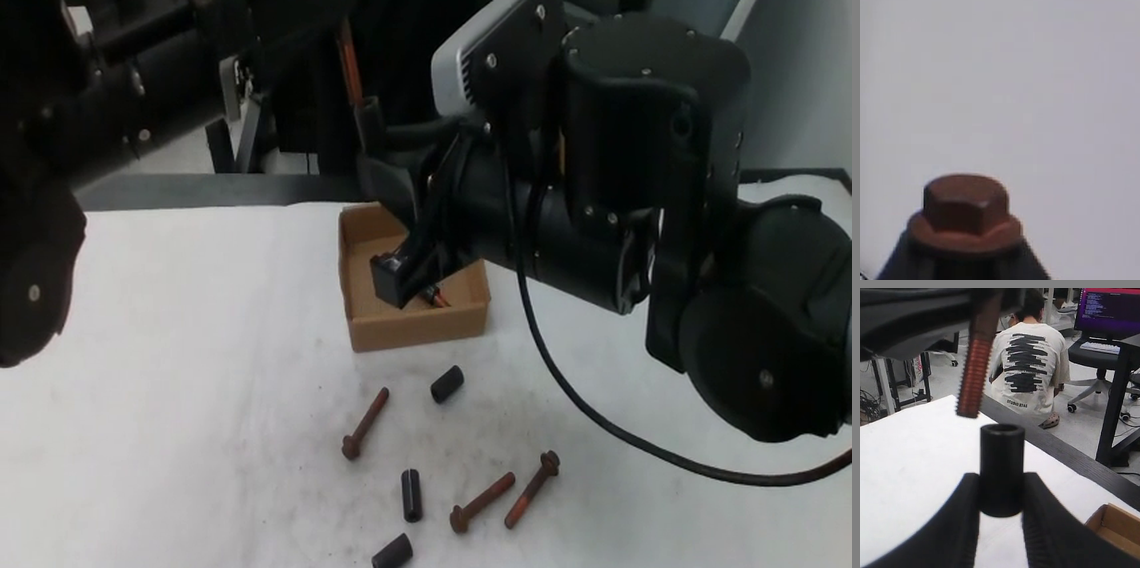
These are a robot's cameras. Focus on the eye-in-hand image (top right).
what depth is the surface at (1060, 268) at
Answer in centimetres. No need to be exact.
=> 78
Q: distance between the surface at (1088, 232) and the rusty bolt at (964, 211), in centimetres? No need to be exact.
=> 67
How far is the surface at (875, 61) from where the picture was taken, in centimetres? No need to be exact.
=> 81
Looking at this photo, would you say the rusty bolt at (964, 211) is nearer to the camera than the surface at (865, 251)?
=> yes
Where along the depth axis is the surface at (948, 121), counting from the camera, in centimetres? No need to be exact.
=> 79
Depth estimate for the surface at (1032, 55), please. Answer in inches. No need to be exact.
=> 29
